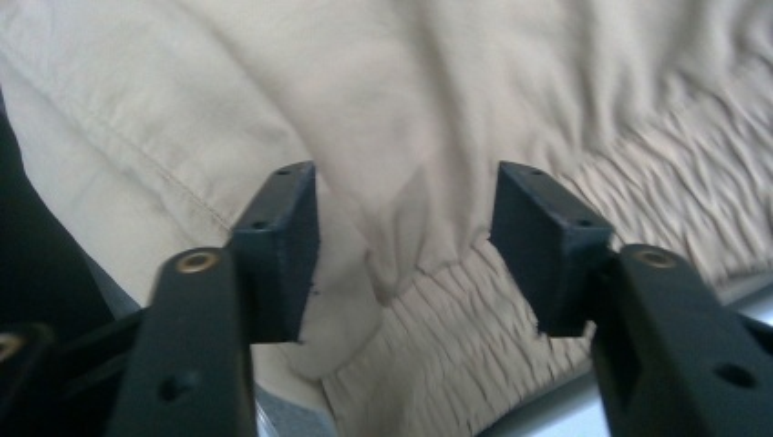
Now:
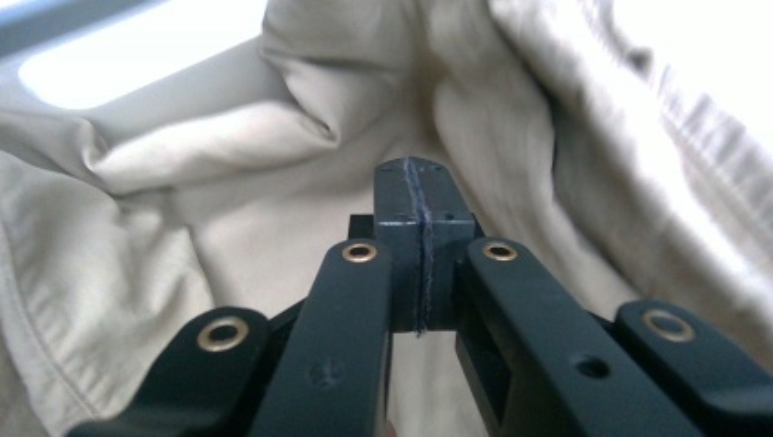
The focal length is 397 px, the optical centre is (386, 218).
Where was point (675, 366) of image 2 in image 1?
on the gripper
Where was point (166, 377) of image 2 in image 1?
on the gripper
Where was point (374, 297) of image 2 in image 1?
on the gripper
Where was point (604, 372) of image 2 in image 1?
on the gripper
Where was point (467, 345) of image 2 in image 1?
on the gripper
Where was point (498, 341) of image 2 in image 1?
on the gripper
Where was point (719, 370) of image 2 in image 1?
on the gripper
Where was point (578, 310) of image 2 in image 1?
on the gripper
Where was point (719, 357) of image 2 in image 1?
on the gripper
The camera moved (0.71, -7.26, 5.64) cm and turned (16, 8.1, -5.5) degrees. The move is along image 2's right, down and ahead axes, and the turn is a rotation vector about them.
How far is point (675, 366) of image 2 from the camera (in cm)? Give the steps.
Same point in image 1: it moves with the camera, so can't triangulate
Estimated depth ≈ 5.5 cm
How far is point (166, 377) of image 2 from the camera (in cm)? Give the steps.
Same point in image 1: it moves with the camera, so can't triangulate
Estimated depth ≈ 5.4 cm
